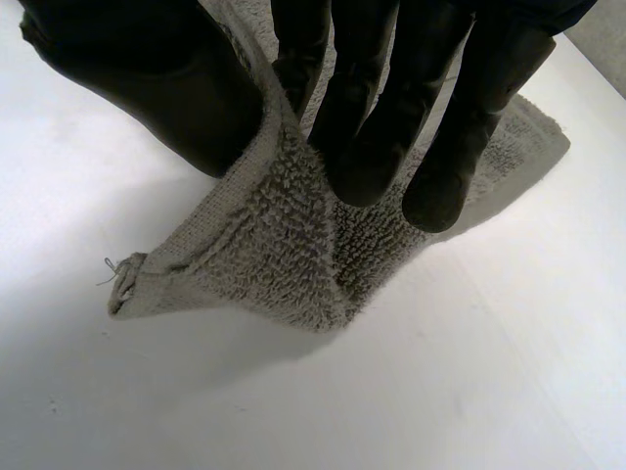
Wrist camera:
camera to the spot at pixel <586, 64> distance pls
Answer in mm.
approximately 571 millimetres
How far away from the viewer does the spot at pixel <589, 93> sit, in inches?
approximately 20.7 inches
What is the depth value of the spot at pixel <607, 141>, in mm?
approximately 476 millimetres
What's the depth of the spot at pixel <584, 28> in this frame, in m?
approximately 0.578 metres
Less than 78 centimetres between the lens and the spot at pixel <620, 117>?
yes
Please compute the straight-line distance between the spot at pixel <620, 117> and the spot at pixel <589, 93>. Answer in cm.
approximately 5.4 centimetres
